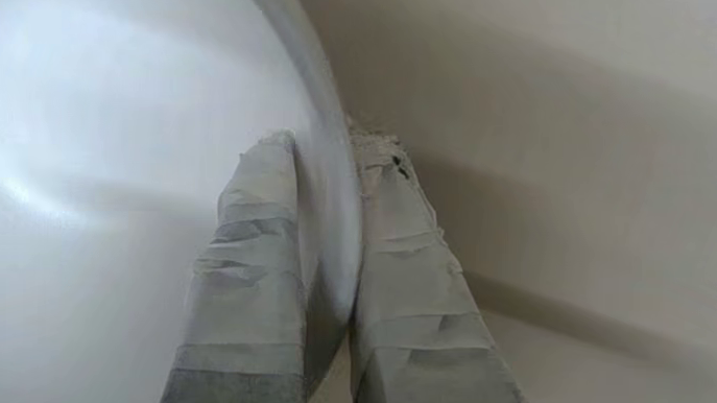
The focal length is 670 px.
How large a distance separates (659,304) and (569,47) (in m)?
0.068

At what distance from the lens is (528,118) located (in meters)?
0.148

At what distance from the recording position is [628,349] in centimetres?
17.6

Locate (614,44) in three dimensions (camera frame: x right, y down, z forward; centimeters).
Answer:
(5.0, -3.1, 14.1)

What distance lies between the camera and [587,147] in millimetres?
151

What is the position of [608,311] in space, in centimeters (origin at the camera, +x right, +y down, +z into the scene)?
(5.9, 2.6, 17.1)

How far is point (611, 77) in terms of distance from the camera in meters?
0.144

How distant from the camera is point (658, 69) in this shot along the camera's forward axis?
0.143m

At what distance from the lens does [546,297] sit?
169 millimetres

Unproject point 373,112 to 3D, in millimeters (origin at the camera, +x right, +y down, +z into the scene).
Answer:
(3, -19, 148)

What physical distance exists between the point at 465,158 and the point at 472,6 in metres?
0.033

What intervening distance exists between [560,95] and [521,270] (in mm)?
44

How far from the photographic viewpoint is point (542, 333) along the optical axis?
175 millimetres

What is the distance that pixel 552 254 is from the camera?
6.44 inches

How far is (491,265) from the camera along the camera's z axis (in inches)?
6.53
